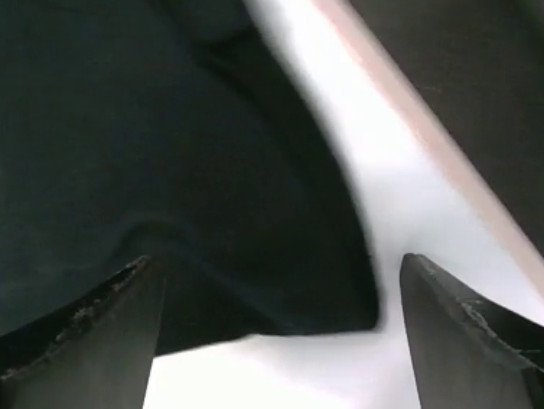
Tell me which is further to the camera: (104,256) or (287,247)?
(104,256)

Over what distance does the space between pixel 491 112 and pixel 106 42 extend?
10.1 centimetres

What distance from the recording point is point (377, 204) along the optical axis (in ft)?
0.478

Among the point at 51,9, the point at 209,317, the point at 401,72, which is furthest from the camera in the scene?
the point at 209,317

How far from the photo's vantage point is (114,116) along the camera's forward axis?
16.4cm

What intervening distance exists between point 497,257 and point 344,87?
57mm

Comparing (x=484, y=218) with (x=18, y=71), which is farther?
(x=18, y=71)

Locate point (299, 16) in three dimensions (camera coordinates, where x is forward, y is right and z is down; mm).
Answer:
(132, 6, -44)

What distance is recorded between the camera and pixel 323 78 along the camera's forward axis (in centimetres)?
13.6

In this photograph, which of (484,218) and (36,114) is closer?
(484,218)

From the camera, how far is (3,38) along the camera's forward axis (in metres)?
0.166

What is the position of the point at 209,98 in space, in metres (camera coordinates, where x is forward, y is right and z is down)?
(0.149, -0.016, -0.028)

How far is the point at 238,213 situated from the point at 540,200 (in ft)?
0.259

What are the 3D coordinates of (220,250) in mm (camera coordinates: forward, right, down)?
(171, -16, 14)

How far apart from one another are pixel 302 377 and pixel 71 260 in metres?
0.090

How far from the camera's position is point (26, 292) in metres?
0.218

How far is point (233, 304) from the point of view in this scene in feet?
0.590

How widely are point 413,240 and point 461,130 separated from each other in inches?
1.29

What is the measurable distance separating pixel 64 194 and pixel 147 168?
3.7cm

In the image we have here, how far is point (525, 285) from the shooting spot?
139 mm

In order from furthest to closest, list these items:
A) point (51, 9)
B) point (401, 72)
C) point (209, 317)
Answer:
point (209, 317) → point (51, 9) → point (401, 72)

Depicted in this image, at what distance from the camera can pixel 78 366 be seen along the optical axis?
0.304ft

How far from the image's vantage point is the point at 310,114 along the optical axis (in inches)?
5.54
